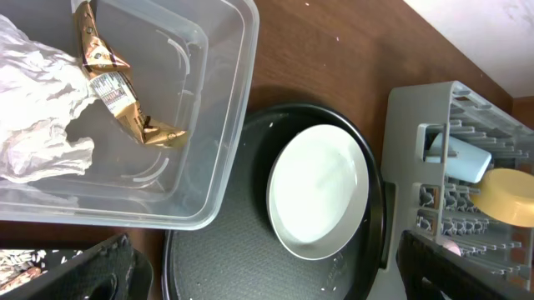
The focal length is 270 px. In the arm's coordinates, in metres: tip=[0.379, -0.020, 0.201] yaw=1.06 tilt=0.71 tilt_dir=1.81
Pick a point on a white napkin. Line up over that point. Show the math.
White napkin: at (37, 117)
Going straight down, the gripper lands at: (155, 184)
Error right in the picture ≈ -0.089 m
Error up in the picture ≈ 0.058 m
Picture right, in the arm's axes = (cos(yaw), sin(yaw)) = (cos(1.06), sin(1.06)) = (0.489, 0.872)
Picture up, in the arm's axes = (-sin(yaw), cos(yaw)) = (-0.872, 0.489)
Move = error right · picture right + error up · picture up = -0.089 · (0.489, 0.872) + 0.058 · (-0.872, 0.489) = (-0.094, -0.049) m
New position = tip + move = (0.379, -0.020) + (-0.094, -0.049) = (0.285, -0.069) m
Length of the move = √((-0.094)² + (-0.049)²) = 0.106 m
Lined up before moving (within 0.02 m)? 0.106 ≥ 0.02, so no
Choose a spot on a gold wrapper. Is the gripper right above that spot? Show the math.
Gold wrapper: at (113, 83)
Going straight down, the gripper lands at: (155, 184)
Error right in the picture ≈ -0.041 m
Error up in the picture ≈ 0.088 m
Picture right, in the arm's axes = (cos(yaw), sin(yaw)) = (cos(1.06), sin(1.06)) = (0.489, 0.872)
Picture up, in the arm's axes = (-sin(yaw), cos(yaw)) = (-0.872, 0.489)
Move = error right · picture right + error up · picture up = -0.041 · (0.489, 0.872) + 0.088 · (-0.872, 0.489) = (-0.097, 0.007) m
New position = tip + move = (0.379, -0.020) + (-0.097, 0.007) = (0.282, -0.013) m
Length of the move = √((-0.097)² + 0.007²) = 0.097 m
Lined up (within 0.02 m)? 0.097 ≥ 0.02, so no
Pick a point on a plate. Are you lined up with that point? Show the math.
Plate: at (321, 187)
Going straight down, the gripper lands at: (155, 184)
Error right in the picture ≈ 0.231 m
Error up in the picture ≈ -0.017 m
Picture right, in the arm's axes = (cos(yaw), sin(yaw)) = (cos(1.06), sin(1.06)) = (0.489, 0.872)
Picture up, in the arm's axes = (-sin(yaw), cos(yaw)) = (-0.872, 0.489)
Move = error right · picture right + error up · picture up = 0.231 · (0.489, 0.872) + (-0.017) · (-0.872, 0.489) = (0.128, 0.193) m
New position = tip + move = (0.379, -0.020) + (0.128, 0.193) = (0.507, 0.173) m
Length of the move = √(0.128² + 0.193²) = 0.232 m
Lined up (within 0.02 m)? 0.232 ≥ 0.02, so no
